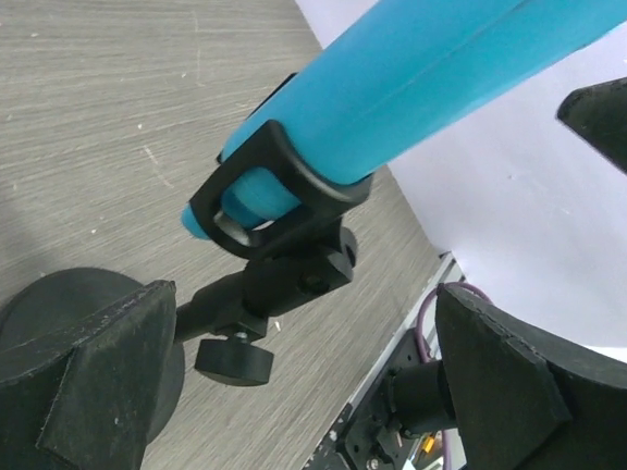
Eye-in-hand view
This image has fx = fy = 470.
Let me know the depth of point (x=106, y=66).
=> 363 millimetres
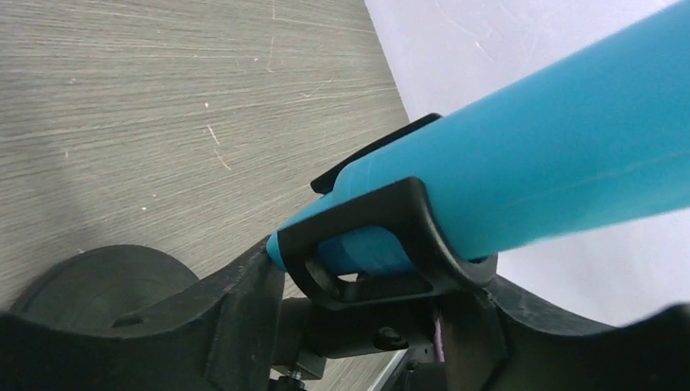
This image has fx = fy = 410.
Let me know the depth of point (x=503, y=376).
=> 71 millimetres
